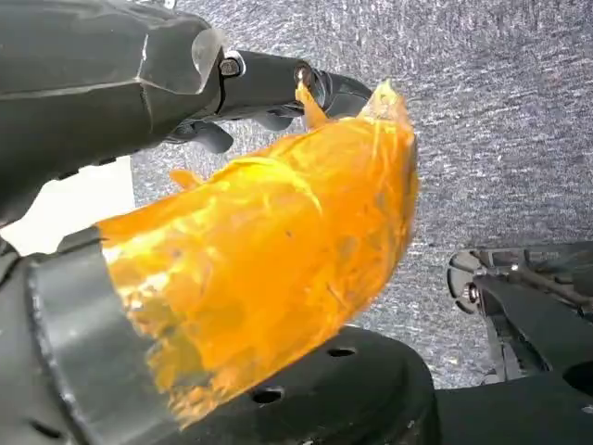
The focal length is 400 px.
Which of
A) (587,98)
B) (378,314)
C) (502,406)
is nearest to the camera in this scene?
(502,406)

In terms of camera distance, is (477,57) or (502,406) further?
(477,57)

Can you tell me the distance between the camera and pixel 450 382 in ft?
1.897

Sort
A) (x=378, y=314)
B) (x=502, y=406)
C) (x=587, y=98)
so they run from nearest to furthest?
1. (x=502, y=406)
2. (x=587, y=98)
3. (x=378, y=314)

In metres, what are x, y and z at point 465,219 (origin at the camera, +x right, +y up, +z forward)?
(0.219, 0.004, 0.536)

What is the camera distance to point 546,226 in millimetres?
478

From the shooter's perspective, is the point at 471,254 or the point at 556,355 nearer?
the point at 556,355

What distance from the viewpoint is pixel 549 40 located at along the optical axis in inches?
18.15

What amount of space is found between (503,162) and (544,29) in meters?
0.150

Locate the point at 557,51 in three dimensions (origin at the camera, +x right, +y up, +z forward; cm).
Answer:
(28.6, 18.8, 45.7)

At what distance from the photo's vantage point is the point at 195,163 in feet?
2.790

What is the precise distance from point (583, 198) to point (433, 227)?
0.559 ft

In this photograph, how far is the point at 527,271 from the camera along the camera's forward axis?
1.405 feet

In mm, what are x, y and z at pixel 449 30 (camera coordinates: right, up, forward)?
(196, 247, 527)

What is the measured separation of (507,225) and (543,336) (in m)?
0.307

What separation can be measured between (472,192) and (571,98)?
14.2 centimetres

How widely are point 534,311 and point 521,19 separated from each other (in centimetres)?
36.7

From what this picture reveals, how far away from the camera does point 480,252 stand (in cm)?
51.3

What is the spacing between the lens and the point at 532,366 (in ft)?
0.694

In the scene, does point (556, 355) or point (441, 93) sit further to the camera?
point (441, 93)

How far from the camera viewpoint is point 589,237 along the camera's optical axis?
0.451 m

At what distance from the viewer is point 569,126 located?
0.456 m

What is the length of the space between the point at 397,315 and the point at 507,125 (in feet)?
0.989
